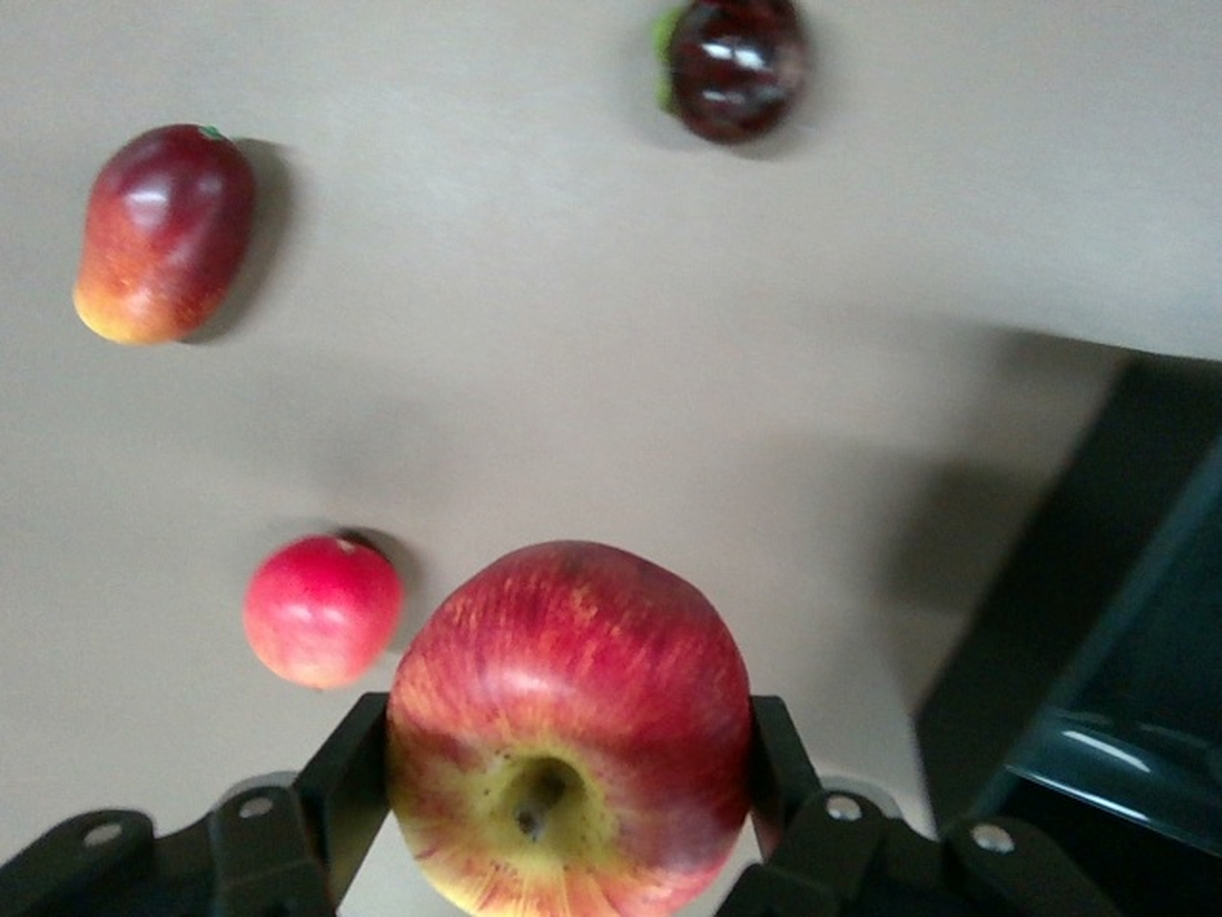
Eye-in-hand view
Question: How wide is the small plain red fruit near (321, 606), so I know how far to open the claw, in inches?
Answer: Around 3.0 inches

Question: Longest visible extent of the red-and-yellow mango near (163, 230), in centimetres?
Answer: Around 10.4 centimetres

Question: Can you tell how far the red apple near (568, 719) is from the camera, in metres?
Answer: Around 0.123 metres

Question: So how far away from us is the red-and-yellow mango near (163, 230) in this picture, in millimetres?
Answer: Around 333 millimetres

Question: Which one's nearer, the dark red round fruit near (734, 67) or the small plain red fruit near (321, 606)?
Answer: The dark red round fruit

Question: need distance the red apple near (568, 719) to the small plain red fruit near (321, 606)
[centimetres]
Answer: Around 28.3 centimetres

